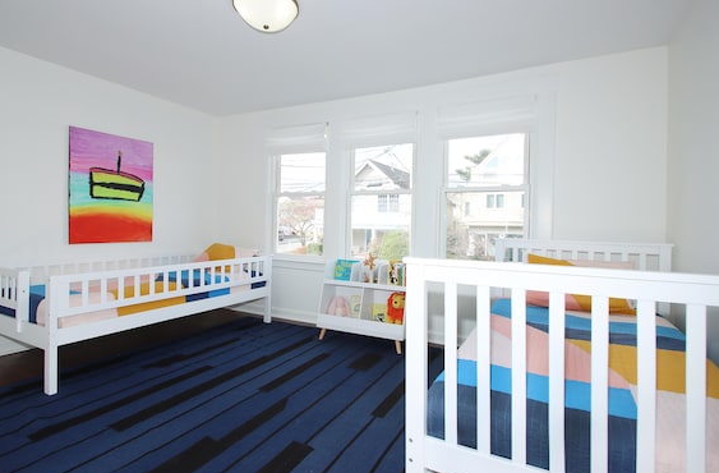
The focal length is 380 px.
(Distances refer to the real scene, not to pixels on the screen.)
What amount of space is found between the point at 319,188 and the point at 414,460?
9.99 feet

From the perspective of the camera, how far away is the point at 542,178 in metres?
2.88

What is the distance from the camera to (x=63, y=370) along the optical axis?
95.2 inches

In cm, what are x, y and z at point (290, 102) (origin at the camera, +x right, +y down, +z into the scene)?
(-70, -135, 374)

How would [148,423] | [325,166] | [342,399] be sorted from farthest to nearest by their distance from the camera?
1. [325,166]
2. [342,399]
3. [148,423]

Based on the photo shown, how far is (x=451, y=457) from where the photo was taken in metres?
1.05

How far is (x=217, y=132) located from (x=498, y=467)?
170 inches

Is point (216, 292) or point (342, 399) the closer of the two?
point (342, 399)

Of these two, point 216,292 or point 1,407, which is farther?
point 216,292

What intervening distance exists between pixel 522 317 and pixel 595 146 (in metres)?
2.33

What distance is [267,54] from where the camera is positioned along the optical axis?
2647 millimetres

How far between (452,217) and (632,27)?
1691 millimetres

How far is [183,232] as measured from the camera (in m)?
3.96

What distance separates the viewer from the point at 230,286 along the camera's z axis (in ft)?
10.8

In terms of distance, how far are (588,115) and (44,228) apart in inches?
165

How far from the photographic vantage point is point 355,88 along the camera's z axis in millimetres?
3327

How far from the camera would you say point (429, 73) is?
299 cm

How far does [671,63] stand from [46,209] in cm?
458

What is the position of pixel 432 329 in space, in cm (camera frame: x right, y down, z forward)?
(63, 80, 331)

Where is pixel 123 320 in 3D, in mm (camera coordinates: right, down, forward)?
(-1596, 562, 2480)

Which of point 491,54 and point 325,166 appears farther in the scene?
point 325,166

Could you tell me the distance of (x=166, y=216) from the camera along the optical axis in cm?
377

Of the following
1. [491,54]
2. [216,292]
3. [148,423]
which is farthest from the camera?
[216,292]
